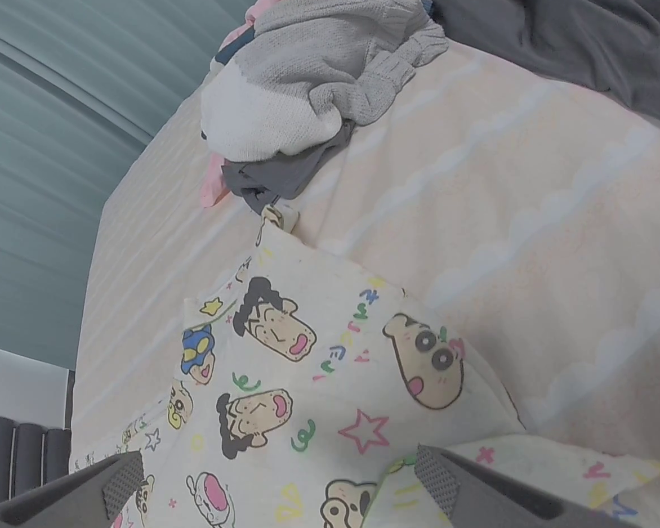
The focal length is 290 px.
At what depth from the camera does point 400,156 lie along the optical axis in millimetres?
229

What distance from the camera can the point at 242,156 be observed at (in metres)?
0.257

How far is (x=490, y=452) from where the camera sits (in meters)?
0.107

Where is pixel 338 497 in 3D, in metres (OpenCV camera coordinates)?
(0.010, 0.124, 0.129)

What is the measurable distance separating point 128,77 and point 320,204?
1.201 metres

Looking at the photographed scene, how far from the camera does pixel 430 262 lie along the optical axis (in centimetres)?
17.5

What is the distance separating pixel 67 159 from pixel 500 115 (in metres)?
1.457

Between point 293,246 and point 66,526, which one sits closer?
point 66,526

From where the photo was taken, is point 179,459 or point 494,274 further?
point 179,459

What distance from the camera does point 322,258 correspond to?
192mm

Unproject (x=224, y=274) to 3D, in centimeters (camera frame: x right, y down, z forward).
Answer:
(-10.4, 0.9, 27.9)

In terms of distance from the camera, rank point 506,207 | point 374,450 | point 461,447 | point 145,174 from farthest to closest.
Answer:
point 145,174
point 506,207
point 374,450
point 461,447

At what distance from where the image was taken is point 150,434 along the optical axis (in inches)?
8.99

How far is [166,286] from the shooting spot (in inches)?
13.17

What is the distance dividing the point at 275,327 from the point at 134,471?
5.24 inches

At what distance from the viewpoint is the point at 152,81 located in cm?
94.8

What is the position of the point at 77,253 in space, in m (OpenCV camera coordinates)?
(-1.278, -0.100, 1.161)

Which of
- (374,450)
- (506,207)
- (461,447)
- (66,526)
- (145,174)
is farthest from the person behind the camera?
(145,174)

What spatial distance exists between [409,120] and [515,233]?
138 mm

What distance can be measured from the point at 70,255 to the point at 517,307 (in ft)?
5.691

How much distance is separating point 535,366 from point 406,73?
0.272 meters

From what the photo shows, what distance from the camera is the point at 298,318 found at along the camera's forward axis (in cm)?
19.6
